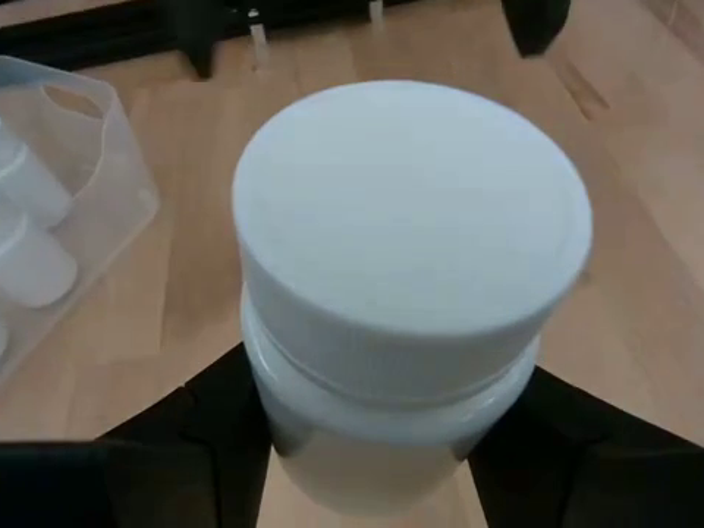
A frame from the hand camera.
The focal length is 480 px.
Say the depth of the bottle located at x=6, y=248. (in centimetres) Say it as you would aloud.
twenty-four centimetres
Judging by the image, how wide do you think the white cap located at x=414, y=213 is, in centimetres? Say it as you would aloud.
four centimetres
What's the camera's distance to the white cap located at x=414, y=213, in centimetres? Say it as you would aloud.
six centimetres
